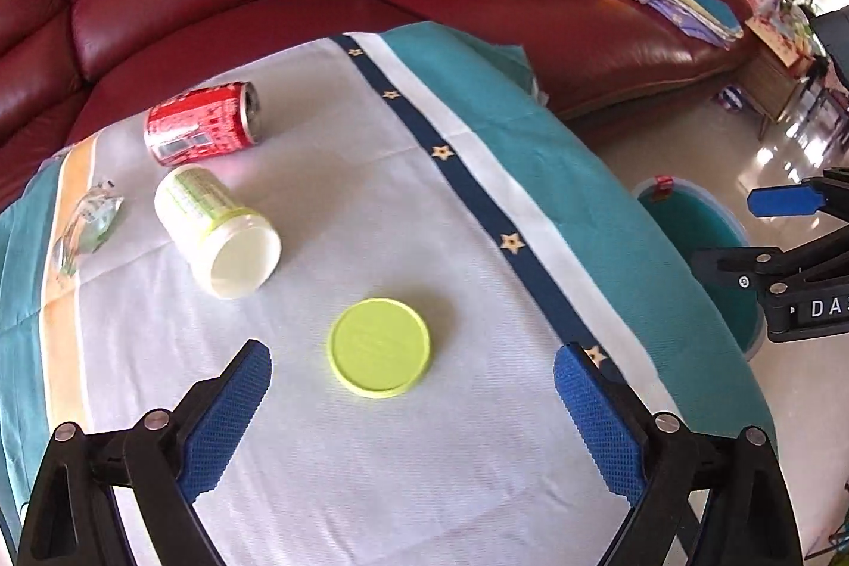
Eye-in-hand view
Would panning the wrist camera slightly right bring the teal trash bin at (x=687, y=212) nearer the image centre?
Yes
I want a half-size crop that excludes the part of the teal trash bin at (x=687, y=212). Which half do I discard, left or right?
Right
